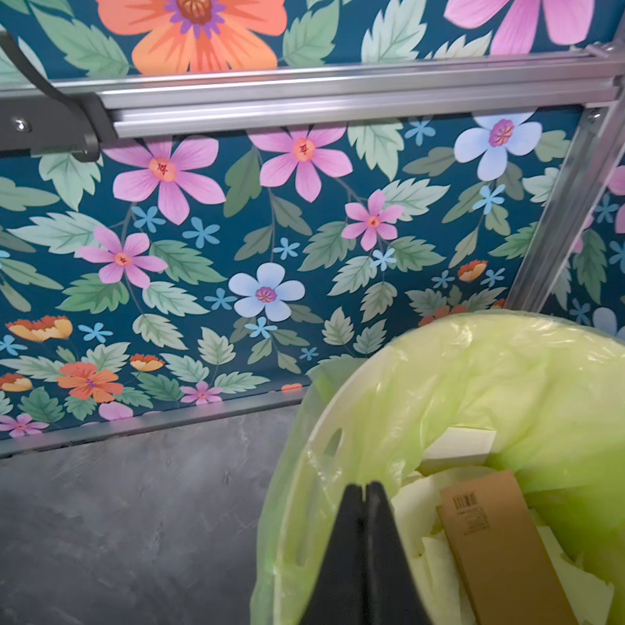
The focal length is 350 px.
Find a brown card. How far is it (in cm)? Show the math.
Location: (499, 552)
Opposite edges: (461, 577), (542, 543)
Apparent size = sqrt((542 - 461)^2 + (577 - 543)^2) = 88 px
True size ≈ 7.1 cm
Distance = focal length * true size / apparent size = 350 * 7.1 / 88 = 28.2 cm
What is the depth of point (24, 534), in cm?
42.5
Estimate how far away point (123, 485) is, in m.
0.461
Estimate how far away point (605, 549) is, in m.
0.281
